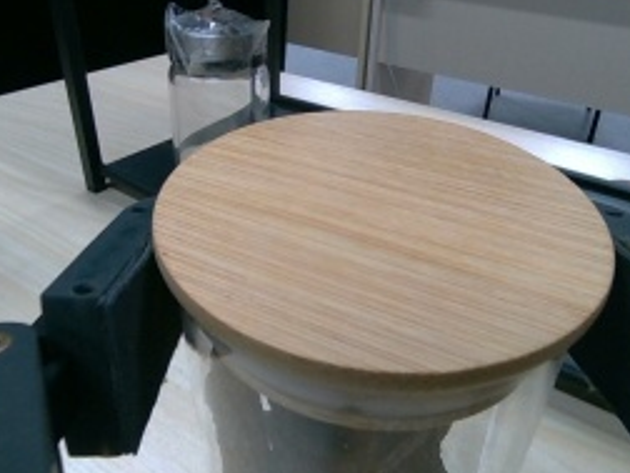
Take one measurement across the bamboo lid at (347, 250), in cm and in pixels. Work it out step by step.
Real size ≈ 5.3 cm
Edges: (156, 242), (613, 263)
Size in the image = √((613 - 156)² + (263 - 242)²) = 457 px
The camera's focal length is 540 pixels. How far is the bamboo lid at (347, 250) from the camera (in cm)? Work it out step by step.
Depth = focal length · real size / size in the image = 540 · 5.3 / 457 = 6.3 cm
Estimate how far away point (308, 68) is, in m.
2.736
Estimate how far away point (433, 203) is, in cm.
7.1
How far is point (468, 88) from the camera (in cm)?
255.9
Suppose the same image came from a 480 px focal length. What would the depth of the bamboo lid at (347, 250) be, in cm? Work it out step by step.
Depth = focal length · real size / size in the image = 480 · 5.3 / 457 = 5.6 cm
